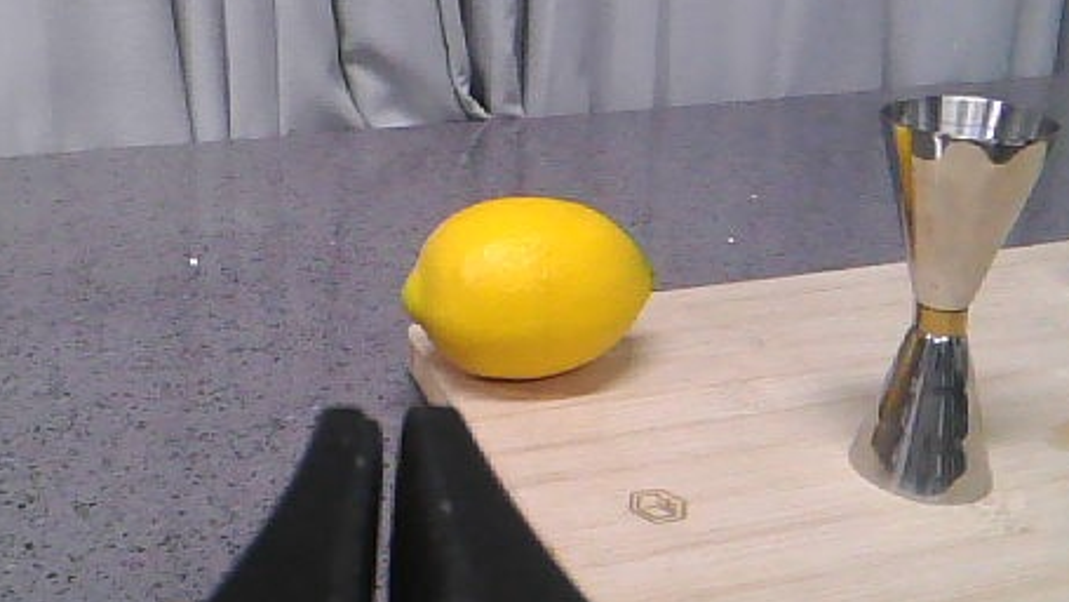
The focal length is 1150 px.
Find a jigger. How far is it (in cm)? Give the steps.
Position in the image: (966, 158)
Edges: (899, 491), (974, 96)
Apparent size = sqrt((974 - 899)^2 + (491 - 96)^2) = 402 px
Real size: about 12.2 cm
Distance from the camera = focal length * real size / apparent size = 1150 * 12.2 / 402 = 34.9 cm
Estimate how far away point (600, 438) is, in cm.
38.4
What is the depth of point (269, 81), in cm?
76.4
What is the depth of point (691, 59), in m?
0.87
